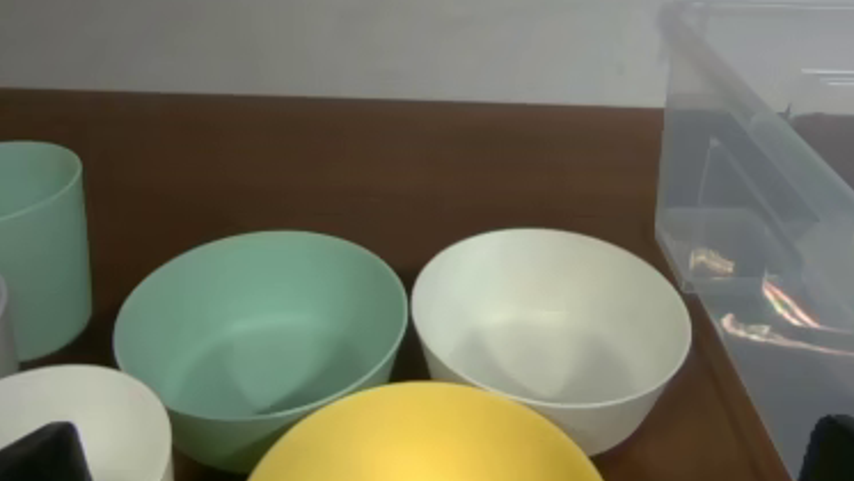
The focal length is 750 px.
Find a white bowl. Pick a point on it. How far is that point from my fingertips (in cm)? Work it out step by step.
Where the fingertips would meet: at (447, 460), depth: about 9.5 cm
White bowl: at (552, 321), depth: about 37.9 cm
Forward = object depth - fingertip depth = 37.9 - 9.5 = 28.4 cm
Right of the fingertips: about 5.1 cm
Down from the fingertips: about 3.0 cm
Distance = sqrt(forward^2 + right^2 + down^2) = sqrt(28.4^2 + 5.1^2 + 3.0^2) = 29.0 cm
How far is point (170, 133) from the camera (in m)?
0.56
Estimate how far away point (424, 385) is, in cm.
27.2
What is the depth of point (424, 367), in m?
0.35
